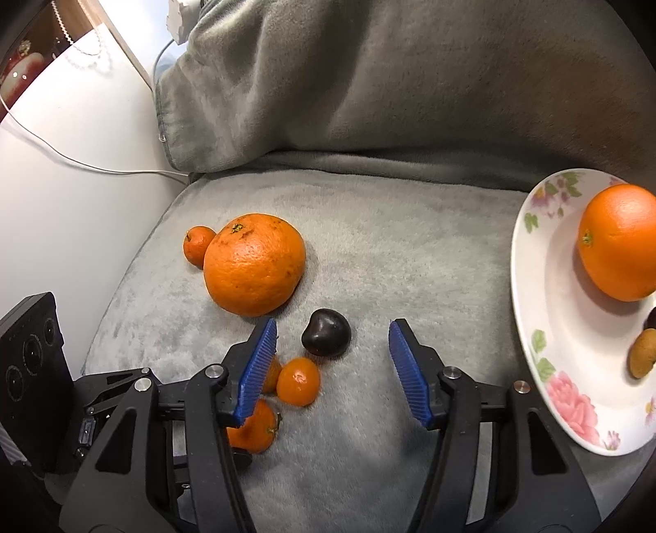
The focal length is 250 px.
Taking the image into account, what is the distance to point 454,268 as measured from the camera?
0.140 m

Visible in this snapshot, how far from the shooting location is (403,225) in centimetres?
17.2

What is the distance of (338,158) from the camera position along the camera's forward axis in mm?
230

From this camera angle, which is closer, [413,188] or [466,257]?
[466,257]

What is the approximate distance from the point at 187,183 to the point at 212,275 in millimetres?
319

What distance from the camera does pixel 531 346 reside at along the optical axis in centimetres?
7.7

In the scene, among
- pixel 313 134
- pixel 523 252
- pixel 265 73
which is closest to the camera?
pixel 523 252

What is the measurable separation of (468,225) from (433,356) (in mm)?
105

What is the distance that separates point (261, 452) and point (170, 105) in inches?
16.24

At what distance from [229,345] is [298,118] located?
20.2 cm

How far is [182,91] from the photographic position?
23.6cm

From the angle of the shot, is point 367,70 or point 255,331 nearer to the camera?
point 255,331

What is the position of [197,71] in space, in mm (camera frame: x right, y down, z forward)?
(-153, -217, 201)

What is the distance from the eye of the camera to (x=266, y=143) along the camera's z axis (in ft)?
0.810

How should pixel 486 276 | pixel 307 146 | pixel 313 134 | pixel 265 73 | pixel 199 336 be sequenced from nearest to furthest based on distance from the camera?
1. pixel 486 276
2. pixel 265 73
3. pixel 199 336
4. pixel 313 134
5. pixel 307 146

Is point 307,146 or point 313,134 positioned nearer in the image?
point 313,134

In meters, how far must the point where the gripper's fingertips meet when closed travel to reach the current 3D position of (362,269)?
0.051

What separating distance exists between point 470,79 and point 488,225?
0.096m

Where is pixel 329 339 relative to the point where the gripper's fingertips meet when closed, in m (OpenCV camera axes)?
(-0.002, 0.006, 0.001)

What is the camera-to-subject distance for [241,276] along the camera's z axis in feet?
0.463

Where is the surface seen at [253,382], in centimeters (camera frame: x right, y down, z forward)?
(-2.7, 4.4, 8.0)

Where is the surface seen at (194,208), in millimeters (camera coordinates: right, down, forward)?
(-194, -74, 320)

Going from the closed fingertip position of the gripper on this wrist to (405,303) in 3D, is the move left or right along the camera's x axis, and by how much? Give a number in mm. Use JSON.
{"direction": "right", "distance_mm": 43}

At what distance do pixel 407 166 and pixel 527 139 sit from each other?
0.105 m

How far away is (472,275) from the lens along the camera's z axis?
0.134 meters

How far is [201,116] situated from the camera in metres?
0.255

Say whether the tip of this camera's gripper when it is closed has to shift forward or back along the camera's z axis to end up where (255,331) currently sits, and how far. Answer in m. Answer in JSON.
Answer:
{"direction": "back", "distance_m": 0.027}
